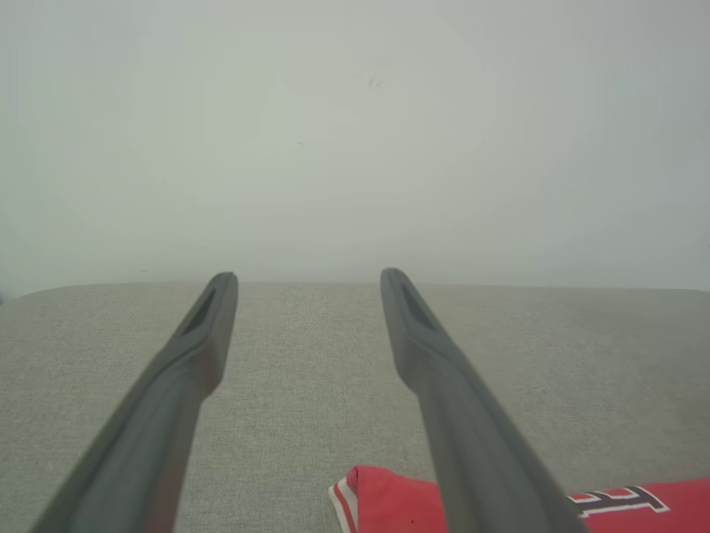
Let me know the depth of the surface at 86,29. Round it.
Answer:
18 in, roughly.
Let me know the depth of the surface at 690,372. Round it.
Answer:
15 in, roughly.
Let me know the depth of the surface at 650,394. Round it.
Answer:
14 in, roughly.
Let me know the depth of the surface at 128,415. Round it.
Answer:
2 in, roughly.
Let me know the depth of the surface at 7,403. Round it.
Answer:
11 in, roughly.
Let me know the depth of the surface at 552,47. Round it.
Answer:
22 in, roughly.
